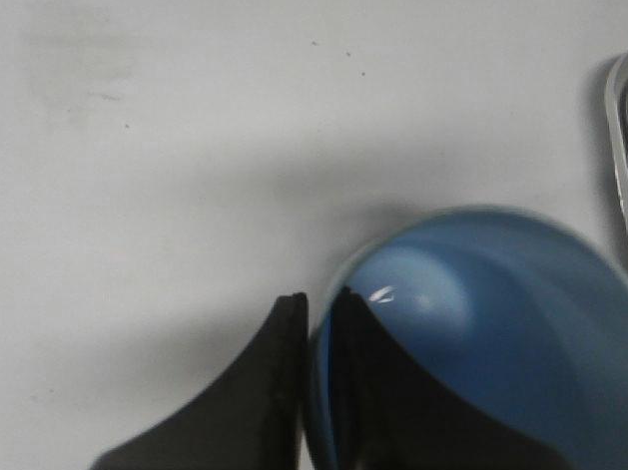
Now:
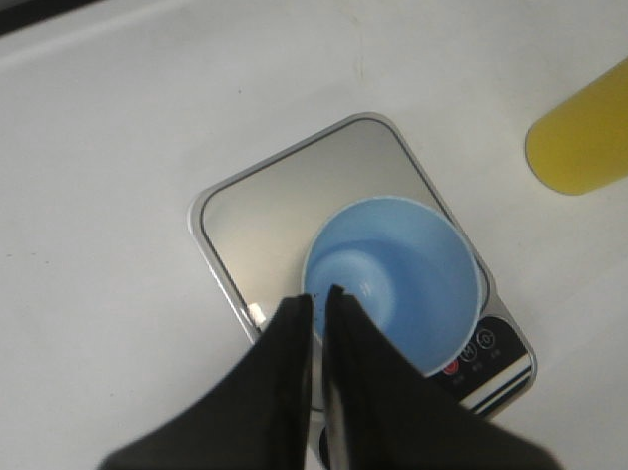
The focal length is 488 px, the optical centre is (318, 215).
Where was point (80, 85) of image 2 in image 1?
out of view
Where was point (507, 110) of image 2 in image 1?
out of view
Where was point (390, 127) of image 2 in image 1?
out of view
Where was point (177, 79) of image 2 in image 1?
out of view
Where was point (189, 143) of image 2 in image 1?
out of view
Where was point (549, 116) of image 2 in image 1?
out of view
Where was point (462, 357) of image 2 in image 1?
out of view
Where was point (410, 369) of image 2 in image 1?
on the gripper
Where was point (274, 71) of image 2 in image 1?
out of view
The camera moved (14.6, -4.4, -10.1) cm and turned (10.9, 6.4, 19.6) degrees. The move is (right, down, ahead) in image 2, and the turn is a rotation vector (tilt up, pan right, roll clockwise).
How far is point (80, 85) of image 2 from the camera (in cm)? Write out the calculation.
Match in image 1: out of view, so can't triangulate
Depth ≈ 32.2 cm
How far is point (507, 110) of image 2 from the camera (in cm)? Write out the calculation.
Match in image 1: out of view, so can't triangulate
Depth ≈ 36.7 cm
